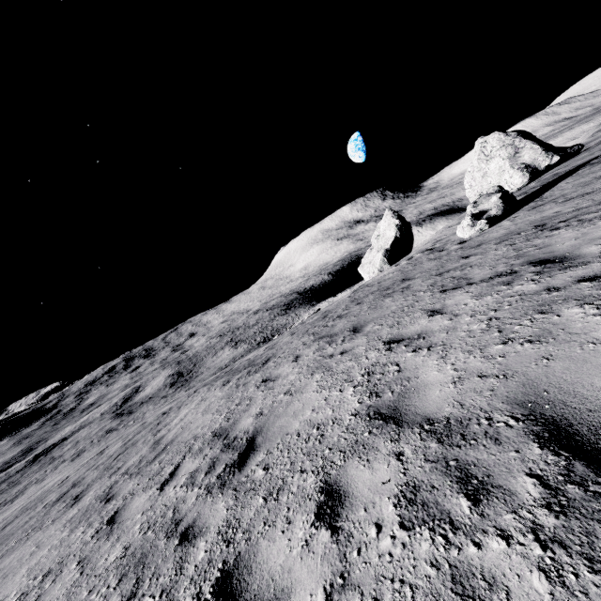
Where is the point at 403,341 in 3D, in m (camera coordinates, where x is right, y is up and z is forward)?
(1.79, -0.71, 5.23)

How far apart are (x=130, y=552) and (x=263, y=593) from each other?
272 centimetres

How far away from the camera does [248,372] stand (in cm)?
1077

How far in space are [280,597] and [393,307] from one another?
21.3ft

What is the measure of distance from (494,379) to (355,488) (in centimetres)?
172

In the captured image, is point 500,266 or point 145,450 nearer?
point 500,266

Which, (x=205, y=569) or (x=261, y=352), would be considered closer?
(x=205, y=569)

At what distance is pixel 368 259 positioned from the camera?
33.1m

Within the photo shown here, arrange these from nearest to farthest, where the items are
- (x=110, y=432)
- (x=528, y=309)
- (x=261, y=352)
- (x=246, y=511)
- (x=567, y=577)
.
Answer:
(x=567, y=577), (x=246, y=511), (x=528, y=309), (x=261, y=352), (x=110, y=432)

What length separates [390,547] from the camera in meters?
2.03

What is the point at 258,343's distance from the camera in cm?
7656

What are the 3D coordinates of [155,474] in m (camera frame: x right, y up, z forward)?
(-2.98, -3.58, 6.17)

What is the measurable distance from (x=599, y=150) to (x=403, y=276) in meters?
13.2

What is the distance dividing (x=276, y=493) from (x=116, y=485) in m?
5.82

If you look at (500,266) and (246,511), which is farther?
(500,266)

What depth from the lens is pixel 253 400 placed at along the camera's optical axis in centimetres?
716

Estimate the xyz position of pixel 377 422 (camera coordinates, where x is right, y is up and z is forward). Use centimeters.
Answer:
(88, -140, 347)

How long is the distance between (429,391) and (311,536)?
6.29 ft

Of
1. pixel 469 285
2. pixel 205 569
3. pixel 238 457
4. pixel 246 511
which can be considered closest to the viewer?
pixel 205 569

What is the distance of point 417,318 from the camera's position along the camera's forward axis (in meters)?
5.93

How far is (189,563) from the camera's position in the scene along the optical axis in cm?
303

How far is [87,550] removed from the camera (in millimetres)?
4594

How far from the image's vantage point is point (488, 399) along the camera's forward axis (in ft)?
9.13
